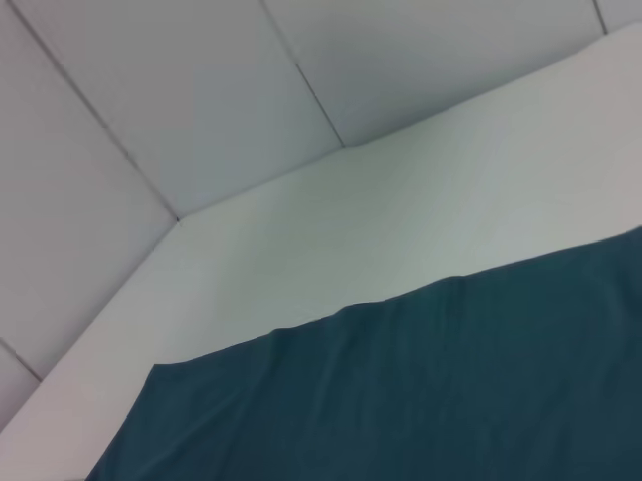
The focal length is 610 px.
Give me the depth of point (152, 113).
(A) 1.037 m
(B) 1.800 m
(A)
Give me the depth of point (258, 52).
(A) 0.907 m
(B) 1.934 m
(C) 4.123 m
(A)
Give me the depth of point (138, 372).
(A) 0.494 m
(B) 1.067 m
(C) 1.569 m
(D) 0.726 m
(D)
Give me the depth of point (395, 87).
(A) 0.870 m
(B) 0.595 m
(A)
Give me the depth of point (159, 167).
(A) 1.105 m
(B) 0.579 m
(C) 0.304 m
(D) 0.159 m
(A)
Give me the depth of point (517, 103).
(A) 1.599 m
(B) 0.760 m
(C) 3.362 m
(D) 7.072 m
(B)
